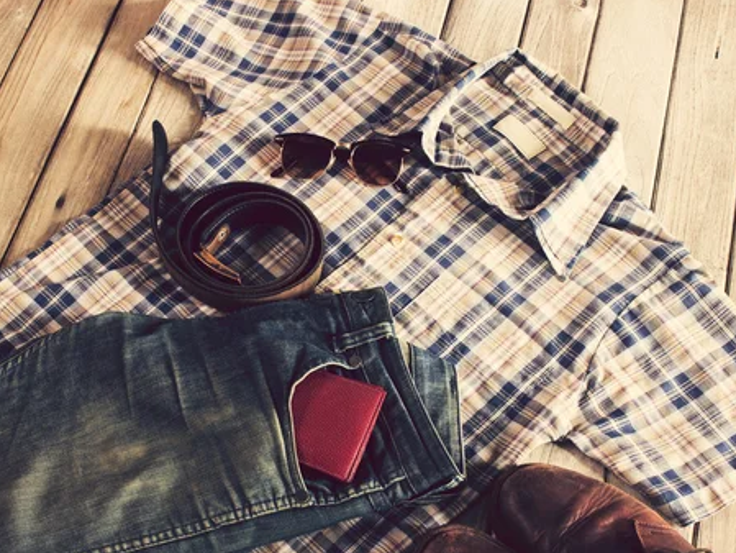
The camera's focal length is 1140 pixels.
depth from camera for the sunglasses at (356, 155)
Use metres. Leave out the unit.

1.199

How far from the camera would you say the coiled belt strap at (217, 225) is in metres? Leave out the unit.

1.155

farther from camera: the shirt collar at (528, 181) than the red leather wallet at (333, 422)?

Yes.

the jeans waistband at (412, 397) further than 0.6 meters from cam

Yes.

